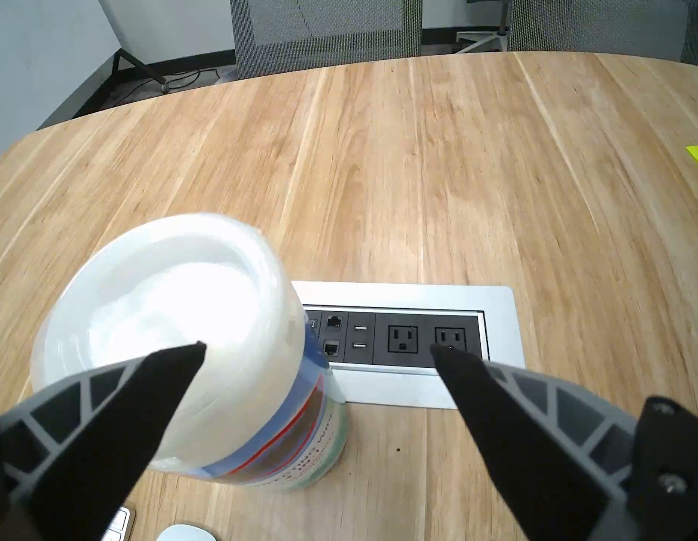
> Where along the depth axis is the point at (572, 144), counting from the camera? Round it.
47 cm.
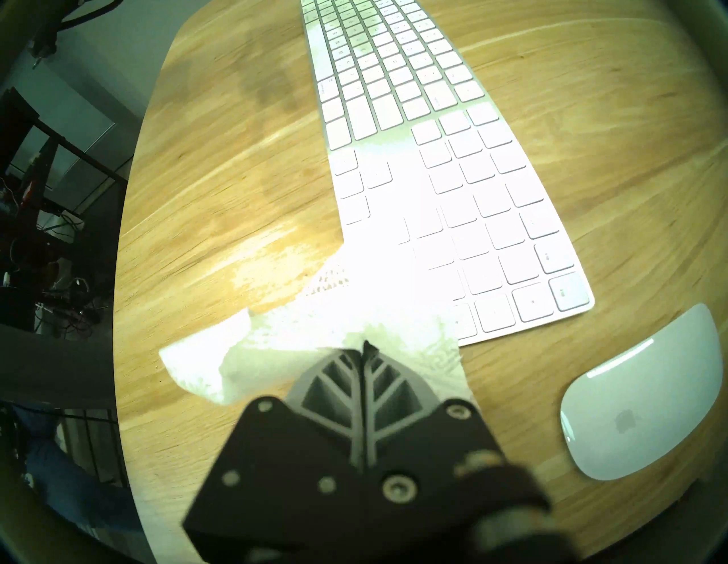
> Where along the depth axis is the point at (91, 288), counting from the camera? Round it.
115 cm.
